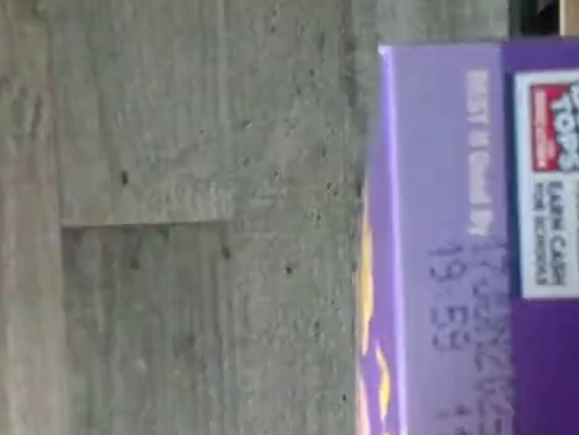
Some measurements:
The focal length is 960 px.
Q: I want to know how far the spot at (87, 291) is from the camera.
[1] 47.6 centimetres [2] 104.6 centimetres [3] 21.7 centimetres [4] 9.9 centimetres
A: [1]
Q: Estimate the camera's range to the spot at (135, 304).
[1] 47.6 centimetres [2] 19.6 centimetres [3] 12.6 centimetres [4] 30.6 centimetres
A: [1]
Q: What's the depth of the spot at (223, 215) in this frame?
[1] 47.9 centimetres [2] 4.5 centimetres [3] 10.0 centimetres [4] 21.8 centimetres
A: [1]
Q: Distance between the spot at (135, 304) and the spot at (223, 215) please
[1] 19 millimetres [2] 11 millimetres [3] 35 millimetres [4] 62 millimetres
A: [4]
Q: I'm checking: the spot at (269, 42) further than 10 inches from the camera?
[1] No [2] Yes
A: [2]
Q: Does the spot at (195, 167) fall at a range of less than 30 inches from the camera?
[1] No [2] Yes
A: [2]
